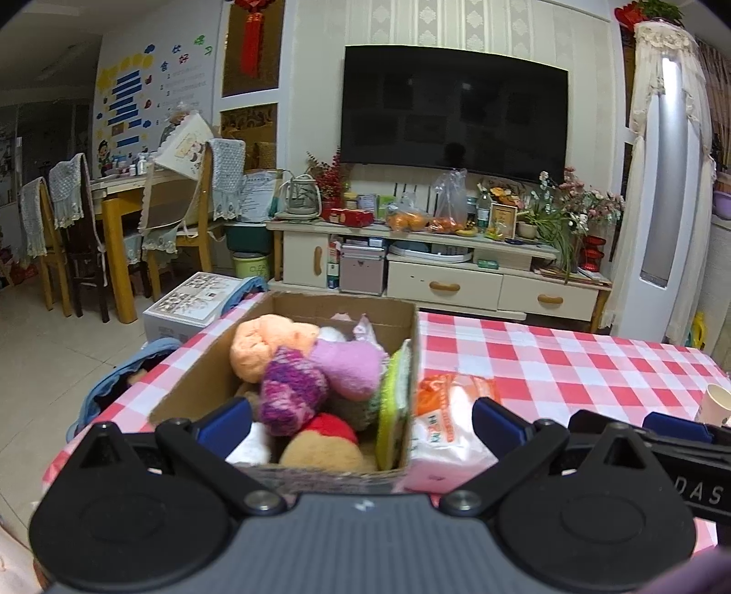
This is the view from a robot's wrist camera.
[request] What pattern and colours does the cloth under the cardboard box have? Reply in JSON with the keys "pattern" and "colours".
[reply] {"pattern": "checked", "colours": ["red", "white"]}
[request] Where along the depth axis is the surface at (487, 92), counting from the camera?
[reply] ~1.31 m
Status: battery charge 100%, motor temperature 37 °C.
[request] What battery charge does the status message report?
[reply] 100%
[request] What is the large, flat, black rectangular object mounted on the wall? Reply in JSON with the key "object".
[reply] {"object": "television"}
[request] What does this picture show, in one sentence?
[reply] A black gripper reaches toward an open cardboard box of soft, colourful items on a checked cloth, in a home with a television and a long cabinet behind.
